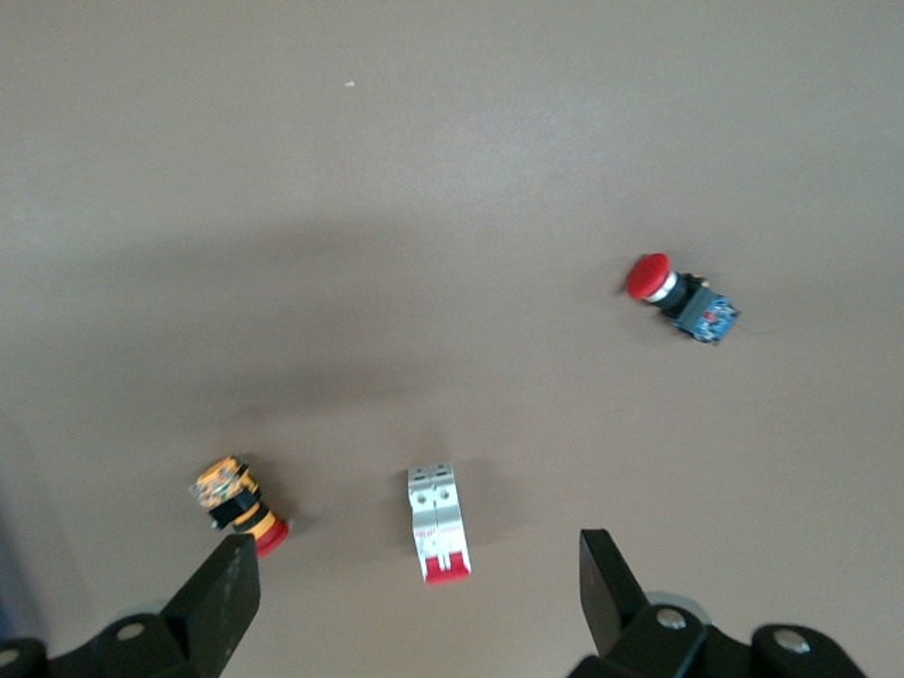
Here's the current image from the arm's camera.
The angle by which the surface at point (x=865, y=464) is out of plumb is 90 degrees.
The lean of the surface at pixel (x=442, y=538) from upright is 81 degrees.
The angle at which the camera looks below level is 75 degrees.
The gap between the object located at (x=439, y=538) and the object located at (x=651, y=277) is 0.19 meters.
